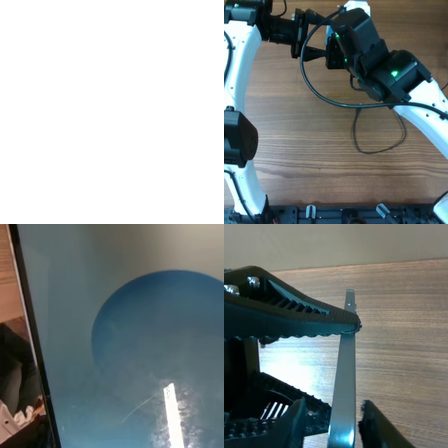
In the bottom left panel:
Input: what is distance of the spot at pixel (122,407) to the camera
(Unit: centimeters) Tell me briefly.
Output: About 8.7 cm from the camera.
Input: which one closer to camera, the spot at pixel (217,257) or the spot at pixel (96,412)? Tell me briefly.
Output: The closer one is the spot at pixel (217,257).
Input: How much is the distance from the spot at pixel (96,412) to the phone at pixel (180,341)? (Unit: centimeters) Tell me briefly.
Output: Approximately 3.3 cm.
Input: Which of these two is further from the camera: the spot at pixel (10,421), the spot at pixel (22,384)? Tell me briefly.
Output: The spot at pixel (22,384) is farther.
